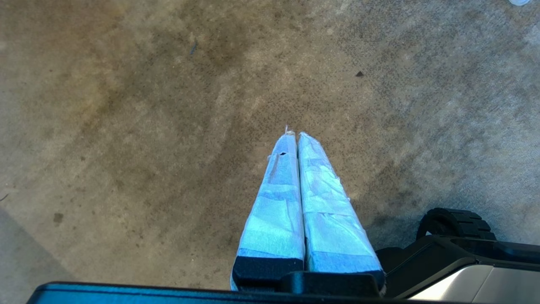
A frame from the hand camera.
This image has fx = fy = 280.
If you stretched a string from the spot at (408, 115) straight to the spot at (224, 199), how long would it be in metres?
About 0.395 meters apart.
Let me know the depth of the spot at (224, 199). Give it in metres.
Estimated at 0.546 meters.
What's the depth of the spot at (193, 50) in this frame in metres?
About 0.508 meters from the camera.
Please tell me the depth of the spot at (113, 238) as seen from the camera. Give it in metres.
Its depth is about 0.558 meters.
camera to the spot at (117, 14) distance pls
Give it in metres.
Around 0.500 meters.
Checking: how far is the spot at (38, 145) from my camera right now in metres?
It's about 0.533 meters away.
How far is the spot at (182, 273) to the spot at (38, 145) in metres?
Roughly 0.385 meters in a straight line.
From where this photo was taken, how far away is the spot at (408, 115) in metres?
It's roughly 0.523 meters from the lens.
